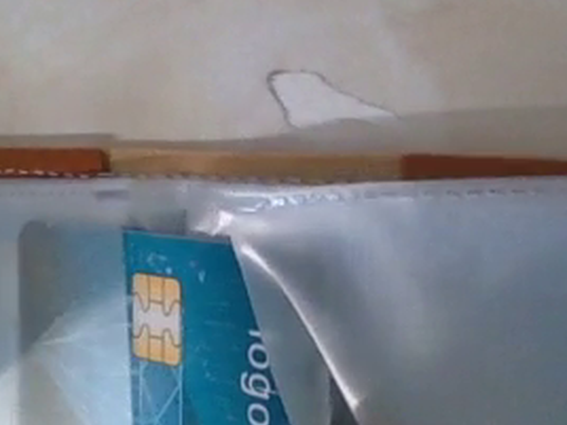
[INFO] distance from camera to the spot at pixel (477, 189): 9 centimetres
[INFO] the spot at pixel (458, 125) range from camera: 9 centimetres
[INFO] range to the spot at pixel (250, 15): 10 centimetres
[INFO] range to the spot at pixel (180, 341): 11 centimetres
